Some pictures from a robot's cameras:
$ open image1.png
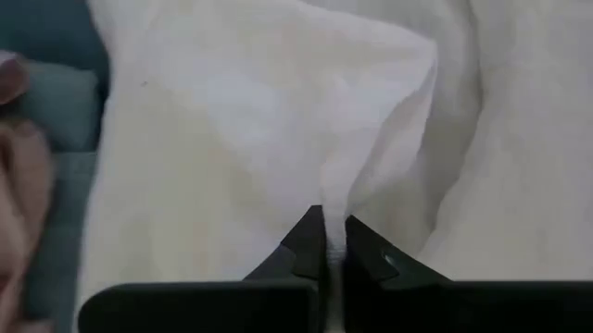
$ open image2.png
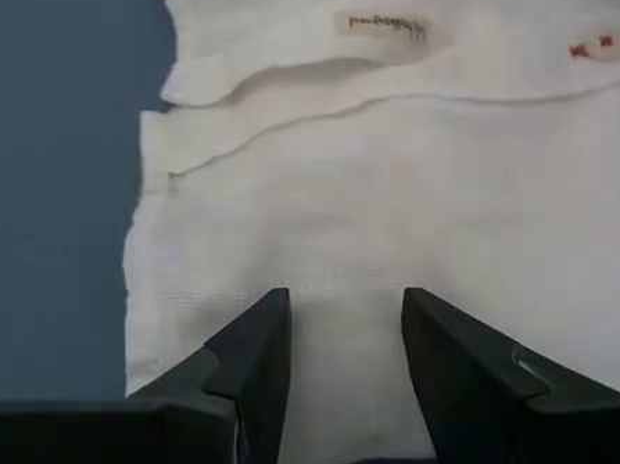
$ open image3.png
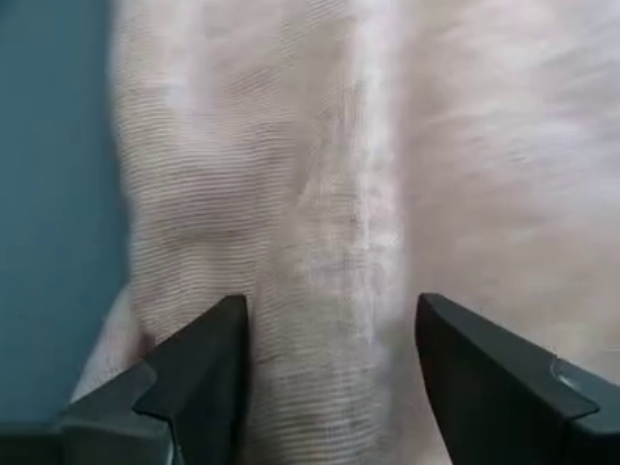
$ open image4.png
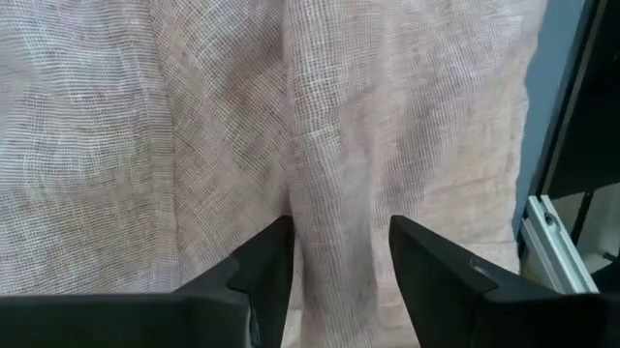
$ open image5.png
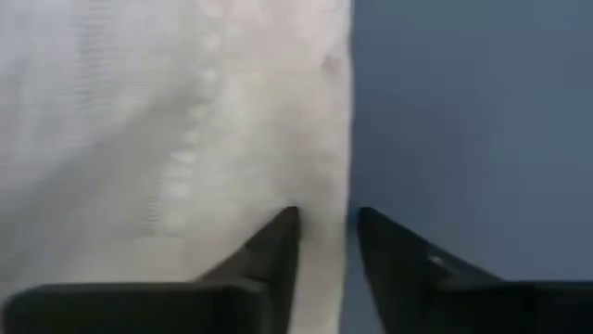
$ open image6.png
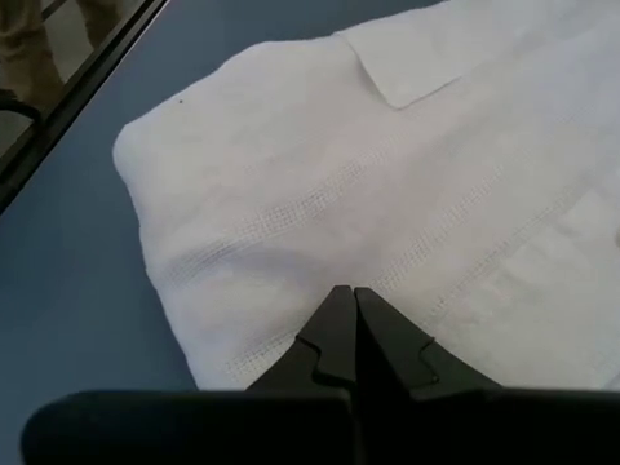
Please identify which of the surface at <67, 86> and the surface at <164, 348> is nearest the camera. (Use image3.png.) surface at <164, 348>
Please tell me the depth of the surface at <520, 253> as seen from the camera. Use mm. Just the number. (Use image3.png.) 129
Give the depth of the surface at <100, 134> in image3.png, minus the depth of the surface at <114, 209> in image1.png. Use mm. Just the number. -39
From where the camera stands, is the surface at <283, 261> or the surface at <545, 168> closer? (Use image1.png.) surface at <283, 261>
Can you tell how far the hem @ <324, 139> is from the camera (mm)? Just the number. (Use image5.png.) 100
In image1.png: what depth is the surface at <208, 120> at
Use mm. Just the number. 156
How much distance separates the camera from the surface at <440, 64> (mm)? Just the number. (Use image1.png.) 154
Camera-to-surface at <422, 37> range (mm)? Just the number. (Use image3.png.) 140
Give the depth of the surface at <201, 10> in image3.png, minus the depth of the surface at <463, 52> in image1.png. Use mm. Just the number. -23
